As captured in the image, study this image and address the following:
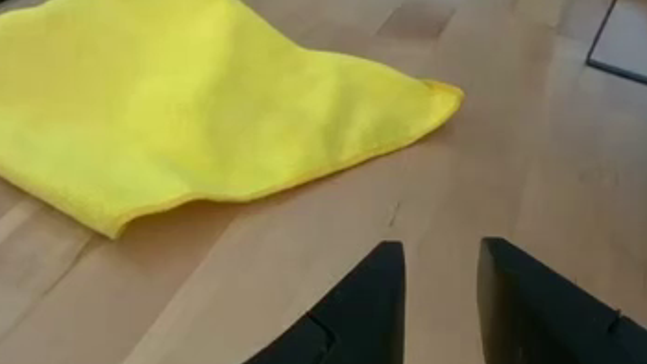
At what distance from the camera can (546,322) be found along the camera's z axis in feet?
0.23

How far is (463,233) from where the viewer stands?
0.33 m

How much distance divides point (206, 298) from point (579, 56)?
0.40 metres

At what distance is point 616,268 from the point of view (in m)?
0.32

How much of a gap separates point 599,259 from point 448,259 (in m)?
0.09

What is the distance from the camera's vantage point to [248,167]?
0.34 metres

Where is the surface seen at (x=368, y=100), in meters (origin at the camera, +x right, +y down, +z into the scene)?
(0.031, -0.054, 0.396)

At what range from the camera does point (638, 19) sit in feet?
1.96

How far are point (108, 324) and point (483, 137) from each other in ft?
0.85

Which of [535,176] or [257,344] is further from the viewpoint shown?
[535,176]

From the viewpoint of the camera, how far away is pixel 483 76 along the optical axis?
0.46m

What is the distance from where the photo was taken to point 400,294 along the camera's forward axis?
8.6 cm

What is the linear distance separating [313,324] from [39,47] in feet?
1.11

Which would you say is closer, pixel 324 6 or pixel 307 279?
pixel 307 279

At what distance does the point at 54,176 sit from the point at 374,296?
0.27 meters

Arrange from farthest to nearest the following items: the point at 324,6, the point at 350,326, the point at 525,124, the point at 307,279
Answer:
the point at 324,6
the point at 525,124
the point at 307,279
the point at 350,326

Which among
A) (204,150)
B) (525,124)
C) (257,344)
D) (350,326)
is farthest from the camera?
(525,124)

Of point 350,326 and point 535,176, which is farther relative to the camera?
point 535,176

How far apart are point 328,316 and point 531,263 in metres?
0.04

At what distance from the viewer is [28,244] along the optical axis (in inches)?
11.45

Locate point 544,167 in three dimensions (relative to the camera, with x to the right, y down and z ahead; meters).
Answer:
(0.147, -0.010, 0.386)

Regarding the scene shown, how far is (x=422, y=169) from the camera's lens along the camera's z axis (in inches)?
14.50

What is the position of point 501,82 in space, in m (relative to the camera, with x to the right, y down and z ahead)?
(0.141, -0.079, 0.459)
